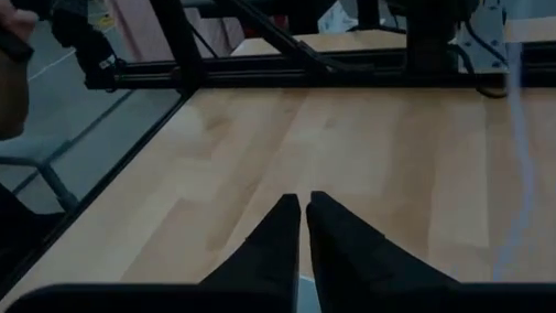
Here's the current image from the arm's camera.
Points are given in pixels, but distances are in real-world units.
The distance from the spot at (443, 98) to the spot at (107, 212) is 0.418 metres.
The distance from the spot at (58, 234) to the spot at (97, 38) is 0.415 metres.
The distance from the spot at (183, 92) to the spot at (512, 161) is 0.470 metres.
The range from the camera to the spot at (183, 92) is 0.591 metres.
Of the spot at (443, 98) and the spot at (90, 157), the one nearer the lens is the spot at (443, 98).
